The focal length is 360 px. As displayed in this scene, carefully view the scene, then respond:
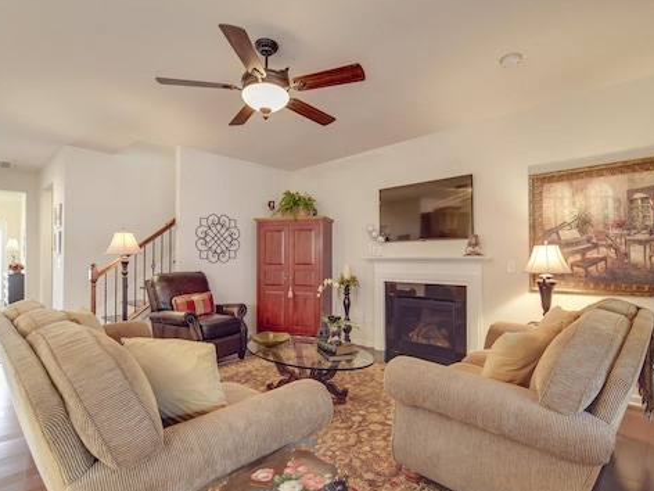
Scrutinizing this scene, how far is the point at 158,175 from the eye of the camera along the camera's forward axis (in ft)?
18.9

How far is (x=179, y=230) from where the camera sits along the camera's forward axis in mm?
4745

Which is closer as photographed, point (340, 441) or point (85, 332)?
point (85, 332)

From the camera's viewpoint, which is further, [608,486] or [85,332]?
[608,486]

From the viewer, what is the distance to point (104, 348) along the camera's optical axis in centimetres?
112

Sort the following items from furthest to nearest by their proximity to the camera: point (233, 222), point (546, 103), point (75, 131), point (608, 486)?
point (233, 222) > point (75, 131) > point (546, 103) > point (608, 486)

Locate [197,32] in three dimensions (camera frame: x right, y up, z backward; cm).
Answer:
(-84, 136, -230)

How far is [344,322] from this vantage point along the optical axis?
3122mm

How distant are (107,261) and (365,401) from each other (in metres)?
4.25

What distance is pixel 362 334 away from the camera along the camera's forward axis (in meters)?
4.88

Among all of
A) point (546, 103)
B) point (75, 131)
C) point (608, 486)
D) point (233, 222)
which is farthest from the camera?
point (233, 222)

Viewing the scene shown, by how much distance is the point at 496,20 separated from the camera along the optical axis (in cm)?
226

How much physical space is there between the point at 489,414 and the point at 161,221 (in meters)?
5.64

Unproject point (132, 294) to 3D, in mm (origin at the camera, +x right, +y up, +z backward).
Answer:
(-3046, -773, -5437)

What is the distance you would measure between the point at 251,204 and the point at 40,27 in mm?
3442

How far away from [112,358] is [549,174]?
3.77 metres

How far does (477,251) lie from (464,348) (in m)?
1.07

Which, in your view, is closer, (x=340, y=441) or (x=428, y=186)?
(x=340, y=441)

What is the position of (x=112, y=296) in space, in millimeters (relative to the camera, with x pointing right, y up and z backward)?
(-3172, -752, -5141)

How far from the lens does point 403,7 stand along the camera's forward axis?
6.98 feet

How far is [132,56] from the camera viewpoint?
2.55m

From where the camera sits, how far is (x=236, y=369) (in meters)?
3.86

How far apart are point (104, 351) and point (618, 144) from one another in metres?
3.97
